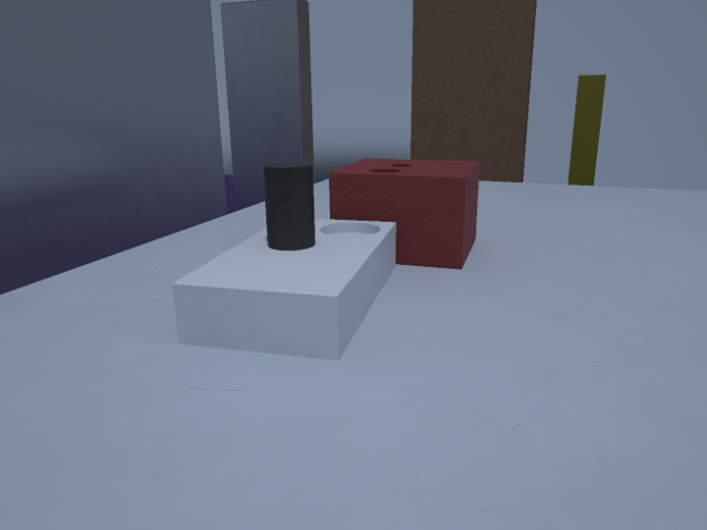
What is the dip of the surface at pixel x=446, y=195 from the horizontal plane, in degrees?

90

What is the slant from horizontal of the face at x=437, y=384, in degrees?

0

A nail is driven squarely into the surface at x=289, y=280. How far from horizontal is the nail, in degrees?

90

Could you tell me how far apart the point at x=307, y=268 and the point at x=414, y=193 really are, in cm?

15.3

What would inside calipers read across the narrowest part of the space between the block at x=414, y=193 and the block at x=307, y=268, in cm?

0.5

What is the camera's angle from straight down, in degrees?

73

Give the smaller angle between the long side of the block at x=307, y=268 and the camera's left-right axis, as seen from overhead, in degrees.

76

